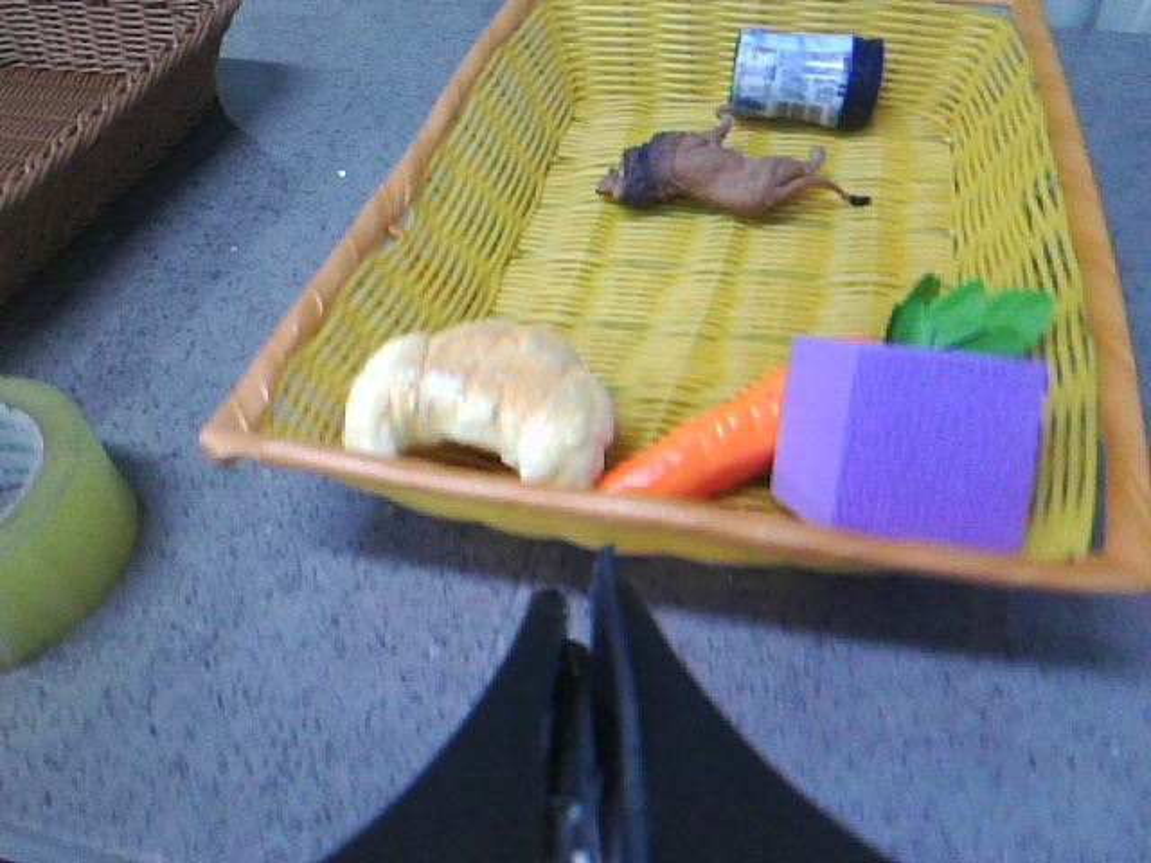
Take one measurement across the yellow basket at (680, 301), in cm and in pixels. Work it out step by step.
True size ≈ 29.7 cm
Edge pixels: (303, 294), (1121, 294)
Size in the image = 1121 − 303 = 818 px
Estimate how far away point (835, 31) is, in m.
0.499
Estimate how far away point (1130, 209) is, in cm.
46.3
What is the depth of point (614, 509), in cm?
25.8
